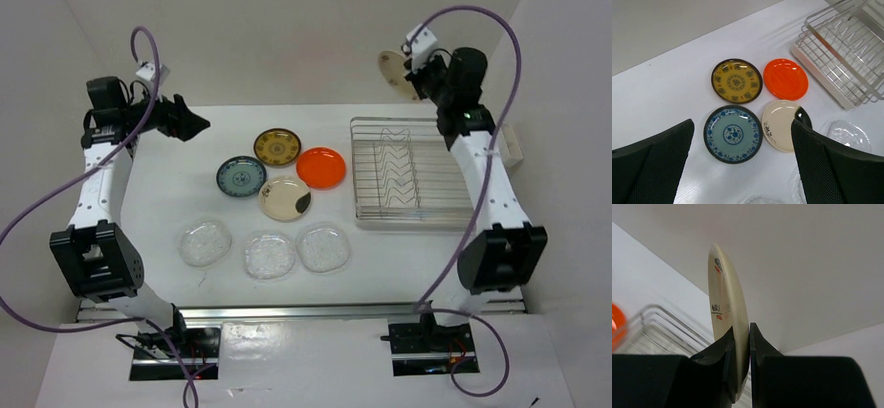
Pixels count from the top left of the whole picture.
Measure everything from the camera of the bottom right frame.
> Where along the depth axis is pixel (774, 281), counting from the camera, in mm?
452 mm.
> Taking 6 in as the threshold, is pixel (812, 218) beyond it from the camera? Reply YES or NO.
YES.
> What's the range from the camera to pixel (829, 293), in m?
0.42 m.
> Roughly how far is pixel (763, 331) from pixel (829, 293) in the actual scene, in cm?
29 cm.
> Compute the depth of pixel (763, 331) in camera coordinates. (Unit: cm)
63 cm.
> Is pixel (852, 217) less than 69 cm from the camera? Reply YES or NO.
YES.
